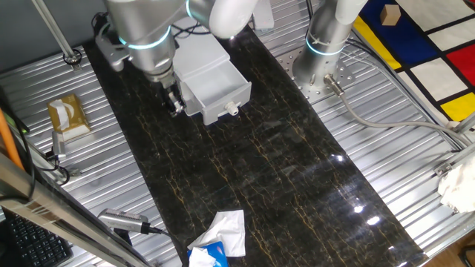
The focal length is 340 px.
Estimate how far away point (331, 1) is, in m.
0.914
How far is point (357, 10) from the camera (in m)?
0.935
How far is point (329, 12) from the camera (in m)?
0.949
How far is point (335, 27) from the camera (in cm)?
97.9
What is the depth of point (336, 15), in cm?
94.0
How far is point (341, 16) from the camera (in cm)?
93.6
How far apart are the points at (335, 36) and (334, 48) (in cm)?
5.3
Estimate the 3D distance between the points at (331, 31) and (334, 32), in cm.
0.9
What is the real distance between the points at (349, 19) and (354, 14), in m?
0.019
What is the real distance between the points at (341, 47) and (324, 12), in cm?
14.8
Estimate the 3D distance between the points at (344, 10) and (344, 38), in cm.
13.4
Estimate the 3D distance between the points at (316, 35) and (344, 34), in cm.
8.2
